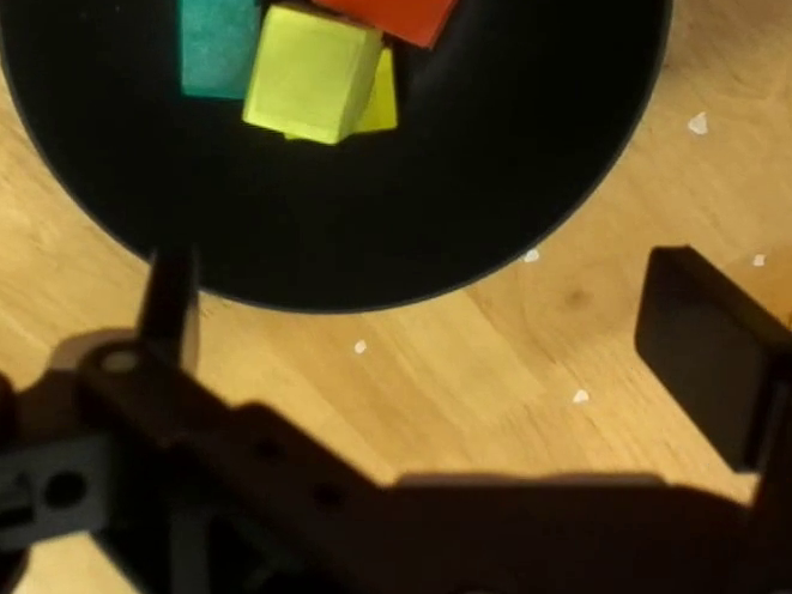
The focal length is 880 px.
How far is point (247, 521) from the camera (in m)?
0.084
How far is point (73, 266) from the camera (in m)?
0.347
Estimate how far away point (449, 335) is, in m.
0.348
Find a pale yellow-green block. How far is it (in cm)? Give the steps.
Position in the image: (308, 74)
Opposite edges: (299, 138), (329, 17)
Size in pixels = sqrt((329 - 299)**2 + (138 - 17)**2) = 125 px
Actual size ~ 3.7 cm
Distance = focal length * actual size / size in pixels = 880 * 3.7 / 125 = 26.0 cm
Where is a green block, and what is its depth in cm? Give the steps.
Position in the image: (219, 43)
Opposite edges: (178, 40), (255, 45)
Size in pixels = sqrt((255 - 178)**2 + (45 - 40)**2) = 77 px
Actual size ~ 2.3 cm
Distance = focal length * actual size / size in pixels = 880 * 2.3 / 77 = 26.3 cm
